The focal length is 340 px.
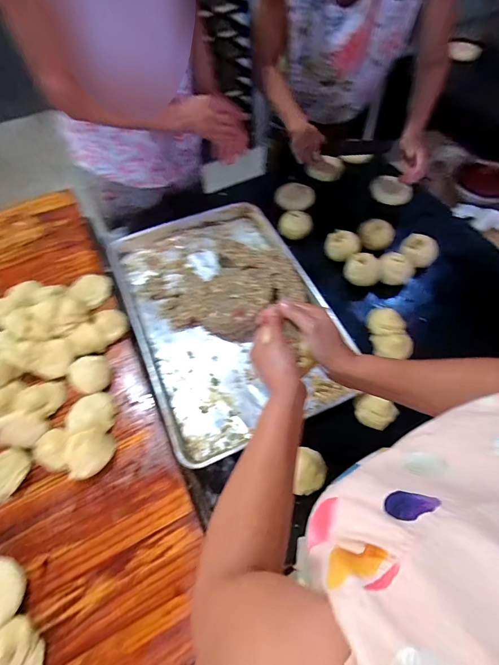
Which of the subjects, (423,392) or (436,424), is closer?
(436,424)

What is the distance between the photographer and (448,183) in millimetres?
1077

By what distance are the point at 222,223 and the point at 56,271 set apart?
44.3cm

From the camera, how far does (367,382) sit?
1.349 ft

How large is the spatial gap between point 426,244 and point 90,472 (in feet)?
2.914

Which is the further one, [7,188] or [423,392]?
[7,188]

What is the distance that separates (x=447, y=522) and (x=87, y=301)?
30.82 inches

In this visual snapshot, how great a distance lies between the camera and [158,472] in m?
0.598

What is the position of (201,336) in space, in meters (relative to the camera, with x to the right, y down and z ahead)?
(-0.111, 0.008, 0.771)

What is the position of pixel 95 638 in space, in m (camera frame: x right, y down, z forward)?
(-0.226, 0.448, 0.490)

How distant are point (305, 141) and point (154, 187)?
0.459 m

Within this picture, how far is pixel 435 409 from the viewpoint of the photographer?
1.301 ft

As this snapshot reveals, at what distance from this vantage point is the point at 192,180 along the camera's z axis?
3.601 ft

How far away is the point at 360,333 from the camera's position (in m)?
0.751

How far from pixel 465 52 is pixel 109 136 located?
57.75 inches

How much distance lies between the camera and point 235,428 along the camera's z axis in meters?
0.650

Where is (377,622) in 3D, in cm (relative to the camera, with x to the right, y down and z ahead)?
(5.4, 12.3, 14.2)

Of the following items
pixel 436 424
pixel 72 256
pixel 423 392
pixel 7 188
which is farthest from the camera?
pixel 7 188

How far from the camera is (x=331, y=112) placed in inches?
42.53

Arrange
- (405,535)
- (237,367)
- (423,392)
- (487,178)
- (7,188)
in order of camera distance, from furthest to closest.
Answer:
(7,188)
(487,178)
(237,367)
(423,392)
(405,535)

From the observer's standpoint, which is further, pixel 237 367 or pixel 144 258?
pixel 144 258

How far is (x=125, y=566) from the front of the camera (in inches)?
20.94

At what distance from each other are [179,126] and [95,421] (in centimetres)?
66.1
